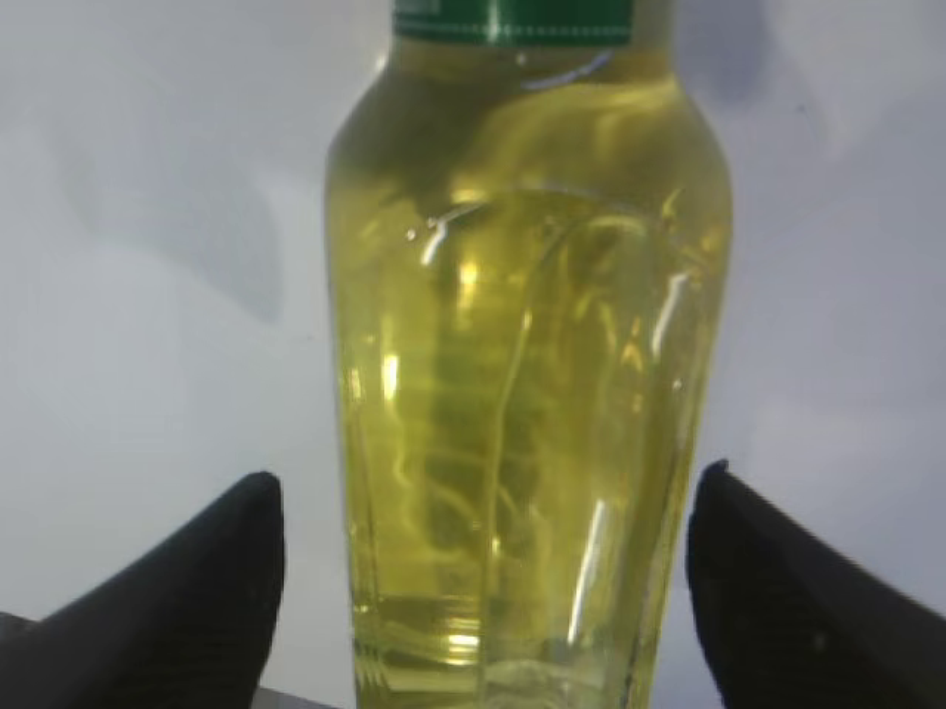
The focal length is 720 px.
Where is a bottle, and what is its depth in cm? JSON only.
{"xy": [529, 213], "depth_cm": 14.6}
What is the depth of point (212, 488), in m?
0.18
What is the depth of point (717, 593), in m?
0.11
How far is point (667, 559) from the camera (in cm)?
19.6
